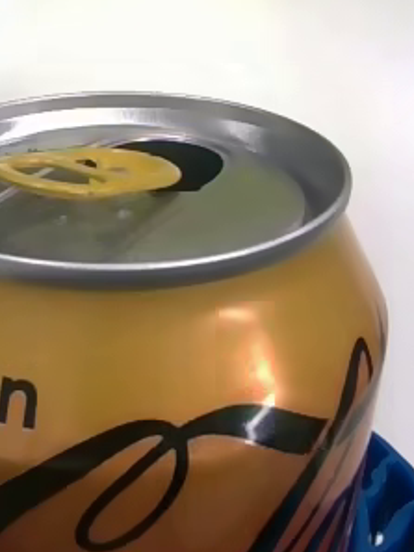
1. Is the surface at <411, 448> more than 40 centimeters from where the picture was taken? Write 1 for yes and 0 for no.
0
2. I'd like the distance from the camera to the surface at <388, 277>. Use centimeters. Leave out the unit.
32.5
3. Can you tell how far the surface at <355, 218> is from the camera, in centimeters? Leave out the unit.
33.7
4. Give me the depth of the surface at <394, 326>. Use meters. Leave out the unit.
0.312
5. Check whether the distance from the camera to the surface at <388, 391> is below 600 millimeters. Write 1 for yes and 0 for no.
1
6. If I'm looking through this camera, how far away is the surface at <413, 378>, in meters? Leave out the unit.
0.302
